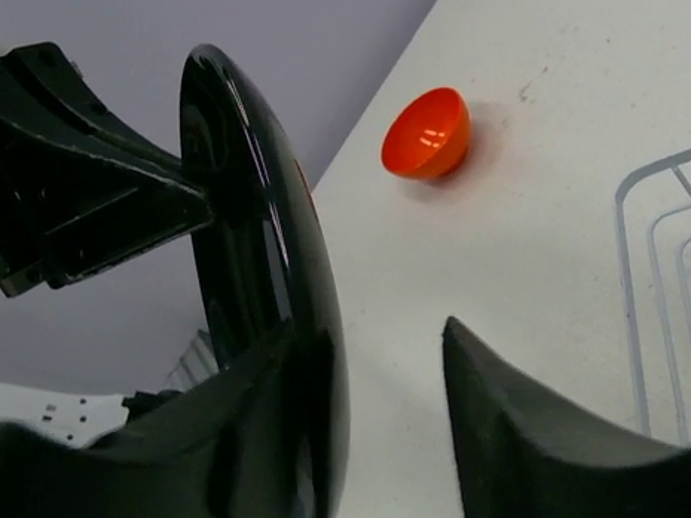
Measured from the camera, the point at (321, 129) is 89.1 centimeters away.
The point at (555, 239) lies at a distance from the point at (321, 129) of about 49.0 centimeters.
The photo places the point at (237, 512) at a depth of 7.0 centimeters.
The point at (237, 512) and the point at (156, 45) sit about 78.1 centimeters from each other.
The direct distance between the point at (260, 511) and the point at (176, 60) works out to 77.5 centimeters.
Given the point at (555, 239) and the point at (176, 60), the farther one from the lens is the point at (176, 60).
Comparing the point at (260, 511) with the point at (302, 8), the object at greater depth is the point at (302, 8).
